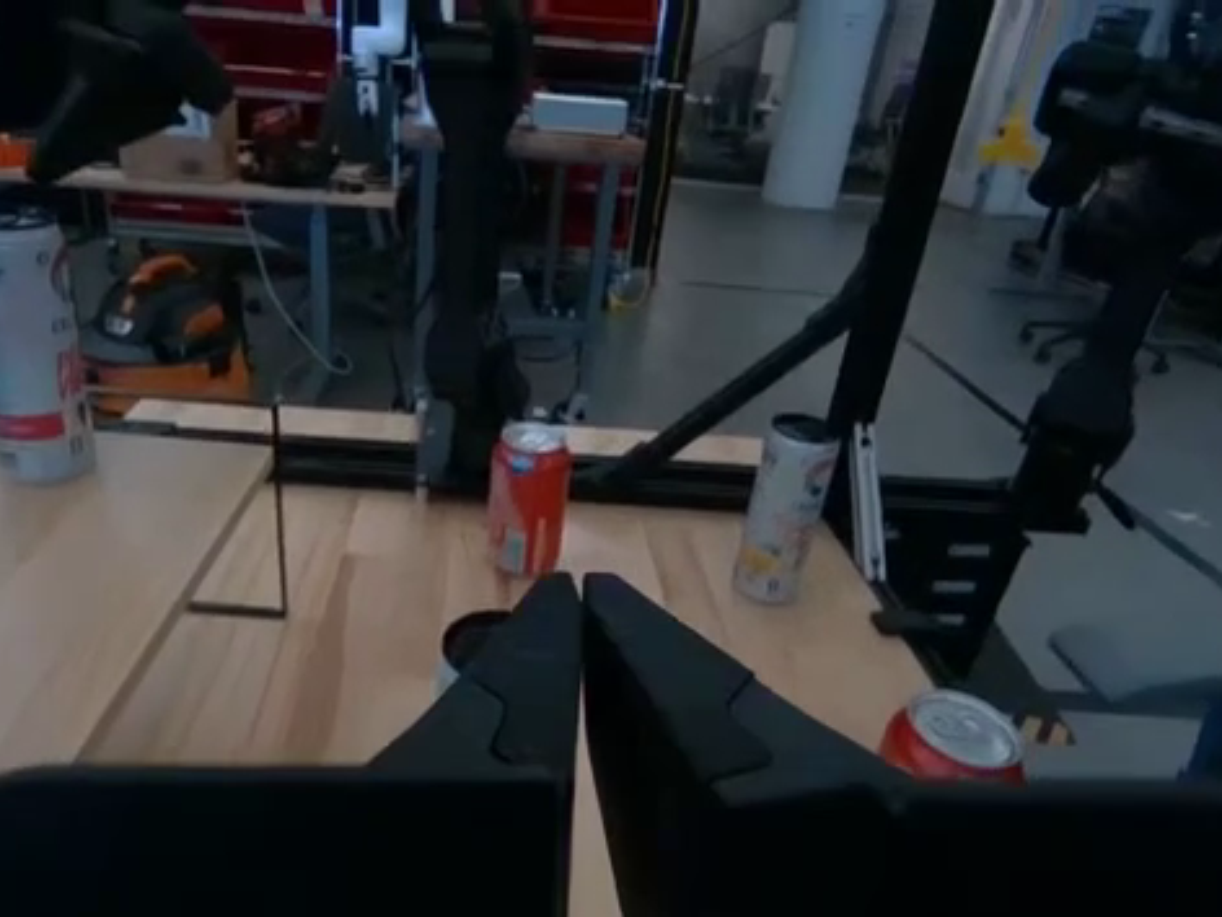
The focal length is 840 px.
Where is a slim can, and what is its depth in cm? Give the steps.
Location: (9, 255)
Edge pixels: (0, 211), (50, 483)
Size in pixels = √((50 − 0)² + (483 − 211)²) = 277 px
Real size ≈ 15.8 cm
Distance = focal length × real size ÷ size in pixels = 840 × 15.8 ÷ 277 = 47.9 cm
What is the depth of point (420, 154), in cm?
288.8
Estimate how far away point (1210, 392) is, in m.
4.066
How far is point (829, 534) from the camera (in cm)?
83.9
